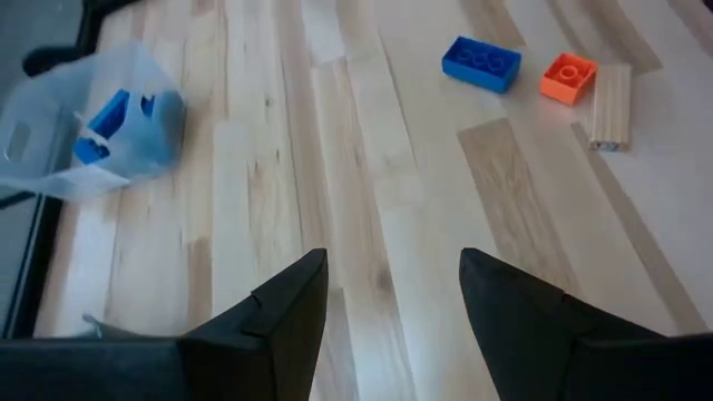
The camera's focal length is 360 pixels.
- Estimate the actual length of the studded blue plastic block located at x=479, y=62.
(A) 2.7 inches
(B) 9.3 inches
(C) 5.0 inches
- A
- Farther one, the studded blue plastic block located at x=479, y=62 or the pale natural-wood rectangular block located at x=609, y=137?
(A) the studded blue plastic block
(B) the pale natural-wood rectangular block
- A
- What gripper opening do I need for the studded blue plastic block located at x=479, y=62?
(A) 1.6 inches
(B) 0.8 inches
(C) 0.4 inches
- A
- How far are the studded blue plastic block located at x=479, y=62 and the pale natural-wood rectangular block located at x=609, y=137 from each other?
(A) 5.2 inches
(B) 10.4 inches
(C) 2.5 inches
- A
